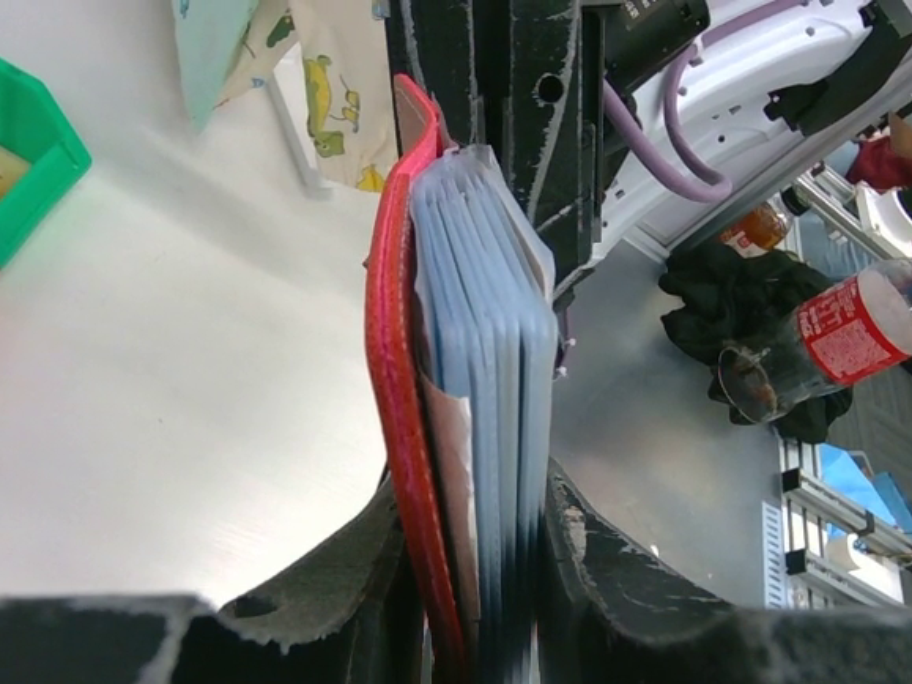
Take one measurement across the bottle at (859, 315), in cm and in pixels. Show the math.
True size ≈ 10.3 cm
Opposite edges: (844, 280), (883, 370)
Size in the image = √((883 − 844)² + (370 − 280)²) = 98 px
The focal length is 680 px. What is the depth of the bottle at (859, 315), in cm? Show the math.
Distance from the camera = focal length × true size ÷ size in the image = 680 × 10.3 ÷ 98 = 71.5 cm
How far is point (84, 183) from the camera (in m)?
0.535
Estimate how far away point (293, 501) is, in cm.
52.0
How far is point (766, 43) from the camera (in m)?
0.388
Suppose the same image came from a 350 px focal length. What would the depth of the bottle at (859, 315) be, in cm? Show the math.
Distance from the camera = focal length × true size ÷ size in the image = 350 × 10.3 ÷ 98 = 36.8 cm
